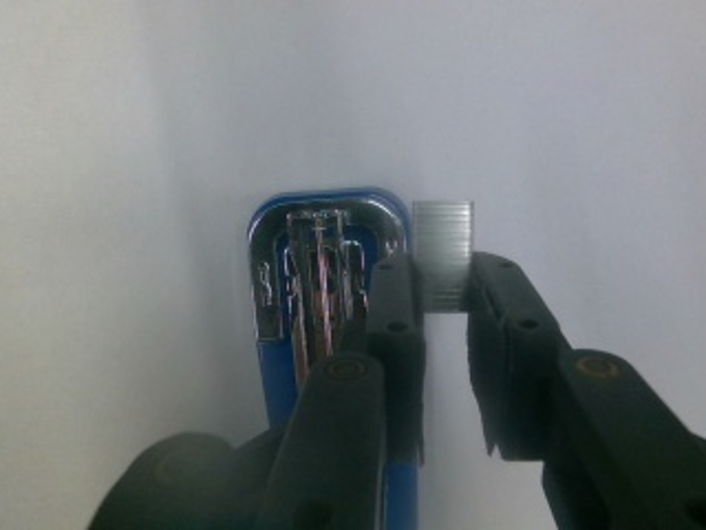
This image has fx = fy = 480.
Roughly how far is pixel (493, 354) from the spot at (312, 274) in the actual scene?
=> 8.6 centimetres
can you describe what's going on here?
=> a dark gripper is holding a small silver block with fine ridges between its two fingers. next to it, partly hidden by the gripper, is a long blue object with a rounded end and shiny parts, lying on a plain pale surface.
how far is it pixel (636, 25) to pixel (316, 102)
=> 11.7 centimetres
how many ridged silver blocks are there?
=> there's just one.
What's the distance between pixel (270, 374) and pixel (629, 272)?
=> 13.4 centimetres
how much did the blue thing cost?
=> i can't tell its price from a photo.
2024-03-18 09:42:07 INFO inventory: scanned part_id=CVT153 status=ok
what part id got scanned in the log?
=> it was CVT153
